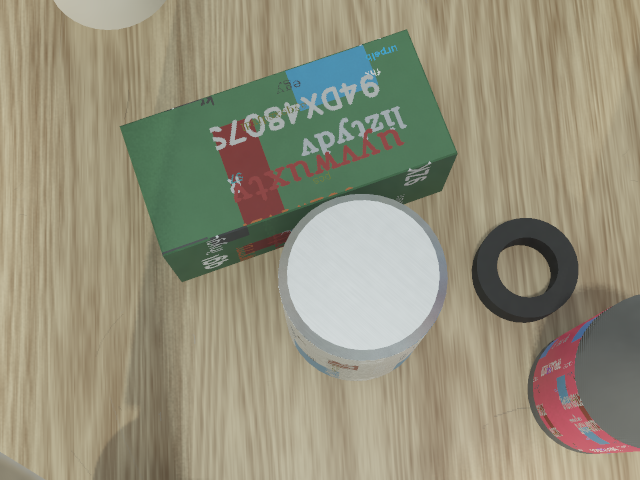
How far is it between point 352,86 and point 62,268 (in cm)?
18.7

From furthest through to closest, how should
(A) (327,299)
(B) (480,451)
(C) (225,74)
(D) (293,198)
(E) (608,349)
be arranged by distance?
(C) (225,74) → (B) (480,451) → (D) (293,198) → (A) (327,299) → (E) (608,349)

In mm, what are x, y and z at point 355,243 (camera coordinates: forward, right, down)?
(447, 15, 2)

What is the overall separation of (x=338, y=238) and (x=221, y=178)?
0.259ft

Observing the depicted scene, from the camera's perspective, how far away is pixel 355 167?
0.497 meters

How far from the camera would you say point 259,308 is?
55.2 cm

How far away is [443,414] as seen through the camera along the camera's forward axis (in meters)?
0.539

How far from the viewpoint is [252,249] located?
0.539 meters

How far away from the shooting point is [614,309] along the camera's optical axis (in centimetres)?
42.8

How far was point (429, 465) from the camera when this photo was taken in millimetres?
534

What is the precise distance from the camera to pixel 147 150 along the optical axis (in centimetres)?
49.9

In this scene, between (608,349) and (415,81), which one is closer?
(608,349)

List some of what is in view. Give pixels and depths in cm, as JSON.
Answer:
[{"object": "box", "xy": [288, 152], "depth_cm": 49.9}]

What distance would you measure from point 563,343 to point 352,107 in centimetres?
15.2

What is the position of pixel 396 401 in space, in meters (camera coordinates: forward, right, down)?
(0.541, 0.040, 0.085)

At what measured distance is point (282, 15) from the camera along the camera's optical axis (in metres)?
0.589

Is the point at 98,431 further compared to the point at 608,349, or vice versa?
the point at 98,431

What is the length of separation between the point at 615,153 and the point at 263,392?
0.769ft
